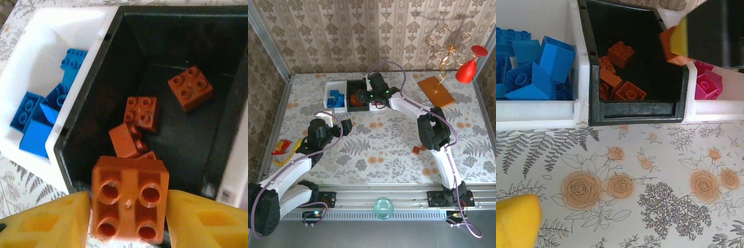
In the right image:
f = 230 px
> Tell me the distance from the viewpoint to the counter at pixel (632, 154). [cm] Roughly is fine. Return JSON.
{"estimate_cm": 28}
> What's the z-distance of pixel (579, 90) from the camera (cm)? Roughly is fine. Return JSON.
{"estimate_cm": 25}
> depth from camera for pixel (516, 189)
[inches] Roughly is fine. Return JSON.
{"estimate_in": 9}
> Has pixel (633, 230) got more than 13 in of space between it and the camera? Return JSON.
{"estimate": false}
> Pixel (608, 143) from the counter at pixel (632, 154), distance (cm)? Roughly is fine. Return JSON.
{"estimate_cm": 3}
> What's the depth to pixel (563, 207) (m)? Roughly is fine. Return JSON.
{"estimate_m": 0.23}
